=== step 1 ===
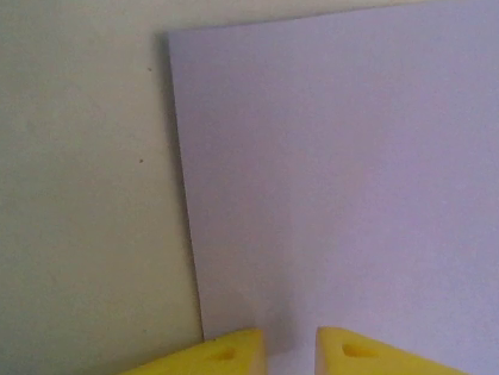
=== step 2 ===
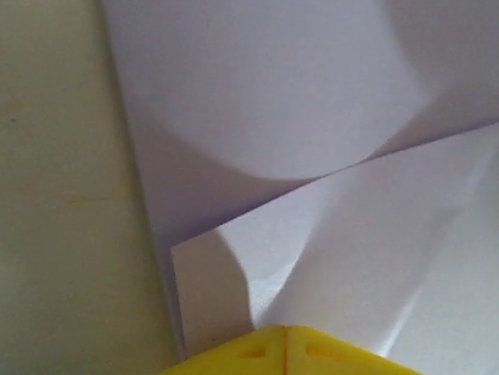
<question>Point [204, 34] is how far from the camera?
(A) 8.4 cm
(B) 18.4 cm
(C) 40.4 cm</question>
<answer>(A)</answer>
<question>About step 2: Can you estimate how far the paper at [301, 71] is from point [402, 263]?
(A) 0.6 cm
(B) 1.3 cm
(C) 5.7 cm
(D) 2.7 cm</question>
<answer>(C)</answer>
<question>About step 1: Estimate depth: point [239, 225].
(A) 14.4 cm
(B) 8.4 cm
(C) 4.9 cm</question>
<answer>(B)</answer>
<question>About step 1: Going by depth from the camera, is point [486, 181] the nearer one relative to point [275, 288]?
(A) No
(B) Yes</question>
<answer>(A)</answer>
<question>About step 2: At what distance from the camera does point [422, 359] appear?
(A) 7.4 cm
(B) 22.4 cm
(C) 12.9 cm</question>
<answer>(C)</answer>
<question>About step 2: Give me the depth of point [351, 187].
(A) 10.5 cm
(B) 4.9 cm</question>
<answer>(A)</answer>
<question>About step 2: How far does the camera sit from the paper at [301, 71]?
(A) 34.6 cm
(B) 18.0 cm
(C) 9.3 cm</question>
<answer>(C)</answer>
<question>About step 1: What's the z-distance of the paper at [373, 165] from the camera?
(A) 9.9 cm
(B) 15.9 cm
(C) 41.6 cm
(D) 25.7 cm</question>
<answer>(A)</answer>
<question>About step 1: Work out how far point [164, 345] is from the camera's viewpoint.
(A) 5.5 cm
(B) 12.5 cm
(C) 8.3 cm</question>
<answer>(C)</answer>
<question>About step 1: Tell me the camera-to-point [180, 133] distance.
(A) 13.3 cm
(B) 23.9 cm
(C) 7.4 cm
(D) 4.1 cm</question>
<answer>(C)</answer>
